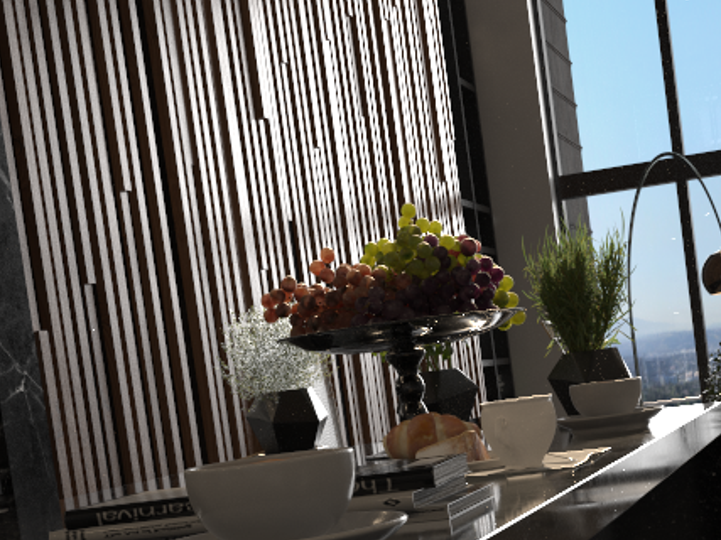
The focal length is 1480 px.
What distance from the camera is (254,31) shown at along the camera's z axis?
19.6ft

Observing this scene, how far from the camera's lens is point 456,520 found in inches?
41.4

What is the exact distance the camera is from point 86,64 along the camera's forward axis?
4.65m

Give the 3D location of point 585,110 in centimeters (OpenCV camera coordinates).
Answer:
(154, -108, 1028)

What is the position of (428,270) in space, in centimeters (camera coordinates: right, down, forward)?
(10, 0, 215)

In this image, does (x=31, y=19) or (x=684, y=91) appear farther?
(x=684, y=91)

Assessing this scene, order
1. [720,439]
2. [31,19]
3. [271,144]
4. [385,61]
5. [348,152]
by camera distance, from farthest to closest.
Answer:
[385,61]
[348,152]
[271,144]
[31,19]
[720,439]

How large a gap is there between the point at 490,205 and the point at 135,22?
17.8ft

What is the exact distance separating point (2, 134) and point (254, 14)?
2.23 m

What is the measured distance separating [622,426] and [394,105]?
5766mm

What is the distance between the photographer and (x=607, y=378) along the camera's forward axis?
2.37m

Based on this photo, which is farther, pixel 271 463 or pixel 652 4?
pixel 652 4

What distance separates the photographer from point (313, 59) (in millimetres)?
6679

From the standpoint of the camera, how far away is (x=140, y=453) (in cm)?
455

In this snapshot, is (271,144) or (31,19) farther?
(271,144)

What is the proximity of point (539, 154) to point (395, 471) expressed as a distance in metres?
9.13

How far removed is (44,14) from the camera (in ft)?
14.8

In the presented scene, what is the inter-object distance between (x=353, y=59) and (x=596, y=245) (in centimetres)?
351

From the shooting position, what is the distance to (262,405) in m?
2.57

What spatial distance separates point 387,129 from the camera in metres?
7.62

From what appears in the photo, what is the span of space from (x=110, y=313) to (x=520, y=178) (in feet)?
19.6

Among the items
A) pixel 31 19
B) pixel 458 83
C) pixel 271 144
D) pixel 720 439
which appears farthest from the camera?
pixel 458 83

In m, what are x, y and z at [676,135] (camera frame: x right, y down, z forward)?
(2.11, -0.89, 9.97)
